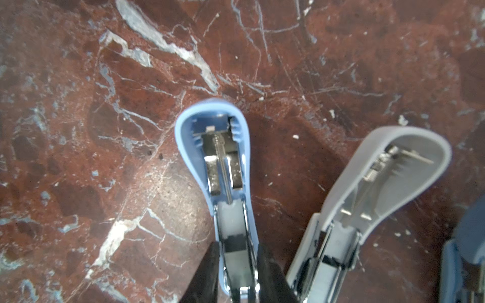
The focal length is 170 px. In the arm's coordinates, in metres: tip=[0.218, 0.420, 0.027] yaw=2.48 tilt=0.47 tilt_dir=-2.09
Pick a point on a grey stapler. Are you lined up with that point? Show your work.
Grey stapler: pixel (381, 188)
Where the gripper would land: (234, 250)
Error right in the picture ≈ 0.071 m
Error up in the picture ≈ 0.034 m
Picture right, in the arm's axes = (cos(yaw), sin(yaw)) = (cos(2.48), sin(2.48)) = (-0.789, 0.614)
Picture up, in the arm's axes = (-sin(yaw), cos(yaw)) = (-0.614, -0.789)
Move = error right × picture right + error up × picture up = 0.071 × (-0.789, 0.614) + 0.034 × (-0.614, -0.789) = (-0.077, 0.017) m
New position = tip + move = (0.218, 0.420) + (-0.077, 0.017) = (0.141, 0.437) m
Distance to move = √((-0.077)² + 0.017²) = 0.079 m
Lined up (within 0.02 m)? 0.079 ≥ 0.02, so no
